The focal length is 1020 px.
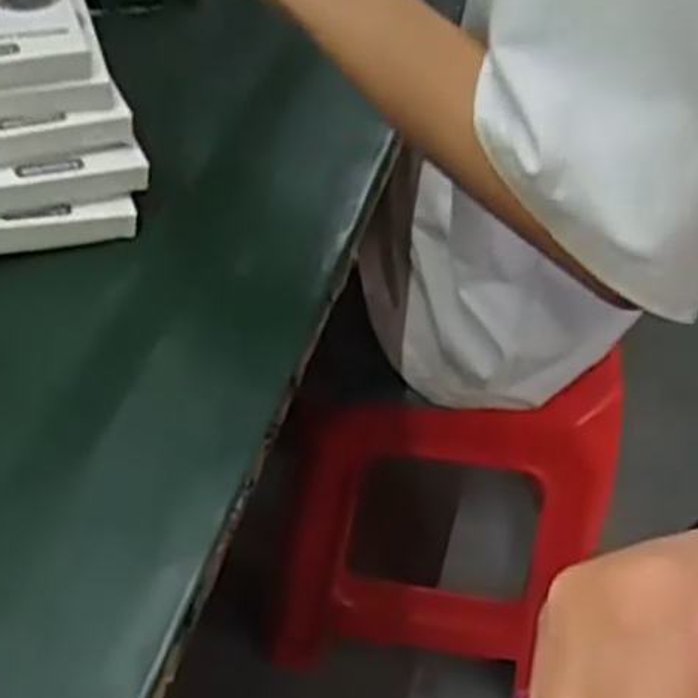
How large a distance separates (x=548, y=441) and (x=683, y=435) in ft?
1.77

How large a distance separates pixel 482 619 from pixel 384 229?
20.40 inches

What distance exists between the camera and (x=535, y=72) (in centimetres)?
44.5

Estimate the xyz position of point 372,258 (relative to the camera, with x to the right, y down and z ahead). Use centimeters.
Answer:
(1.7, -6.6, 73.9)

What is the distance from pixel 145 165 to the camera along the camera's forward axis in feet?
1.79

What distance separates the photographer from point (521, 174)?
0.46m

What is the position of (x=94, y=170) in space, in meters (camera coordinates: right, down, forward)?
(-0.135, -0.095, 0.534)

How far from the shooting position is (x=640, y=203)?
1.491ft

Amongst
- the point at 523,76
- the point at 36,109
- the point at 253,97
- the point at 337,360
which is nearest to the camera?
the point at 523,76

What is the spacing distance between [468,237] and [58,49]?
0.31 metres

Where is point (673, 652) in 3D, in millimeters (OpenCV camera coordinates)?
(65, 61, 210)

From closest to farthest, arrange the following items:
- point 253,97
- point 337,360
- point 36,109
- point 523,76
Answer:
point 523,76, point 36,109, point 253,97, point 337,360

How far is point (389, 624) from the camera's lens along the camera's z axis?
110.2 centimetres

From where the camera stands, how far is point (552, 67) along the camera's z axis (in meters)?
0.45

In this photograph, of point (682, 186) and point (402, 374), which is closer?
point (682, 186)

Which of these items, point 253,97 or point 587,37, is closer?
point 587,37

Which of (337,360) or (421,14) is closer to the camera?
(421,14)

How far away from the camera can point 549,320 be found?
717mm

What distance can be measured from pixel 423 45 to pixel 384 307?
301mm

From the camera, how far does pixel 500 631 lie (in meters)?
1.08

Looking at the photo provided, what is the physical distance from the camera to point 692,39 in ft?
1.49

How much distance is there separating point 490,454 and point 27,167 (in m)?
0.52

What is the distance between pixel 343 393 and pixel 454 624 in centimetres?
36.8
